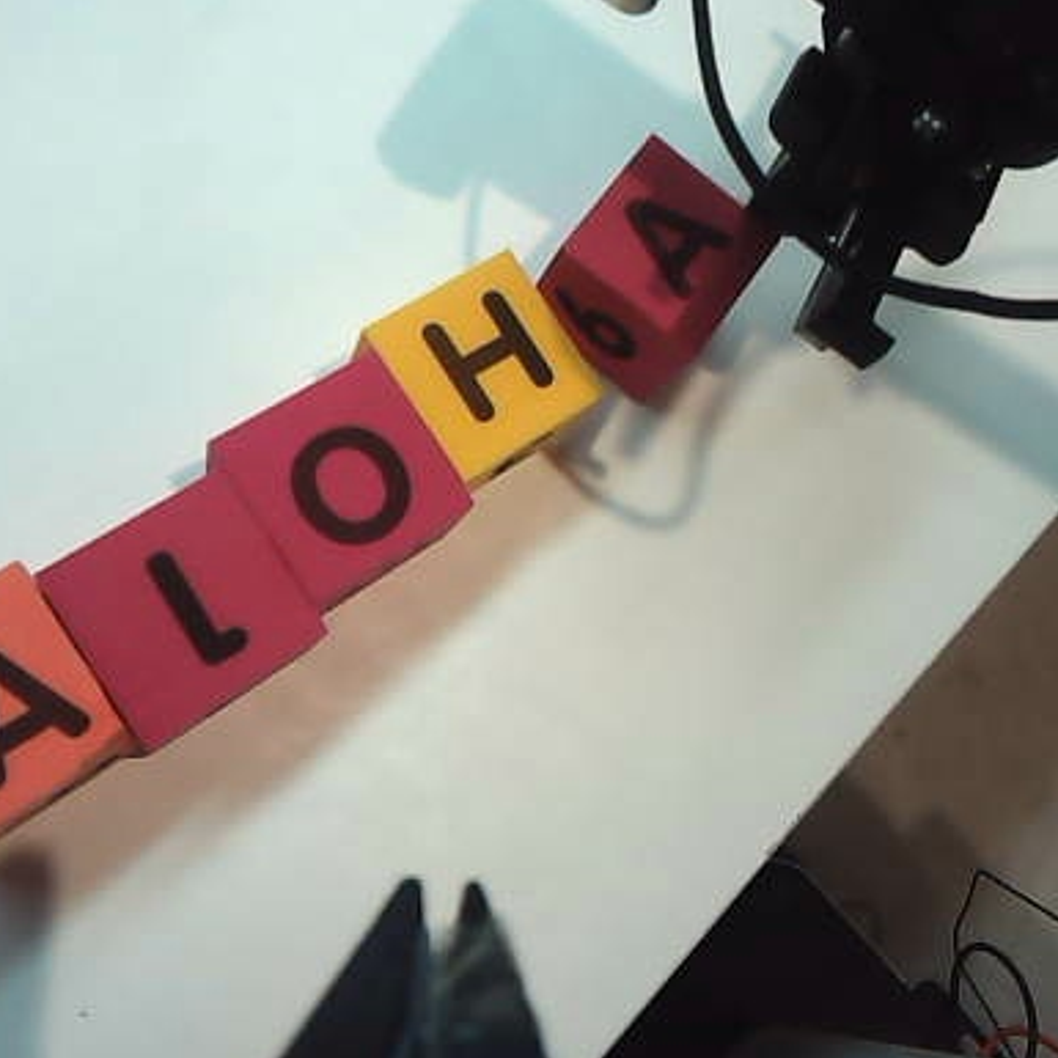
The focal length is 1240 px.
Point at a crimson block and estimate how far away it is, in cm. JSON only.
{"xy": [660, 256], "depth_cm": 36.2}
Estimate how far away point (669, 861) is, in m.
0.371
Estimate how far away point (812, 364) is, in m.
0.429
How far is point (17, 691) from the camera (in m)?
0.288
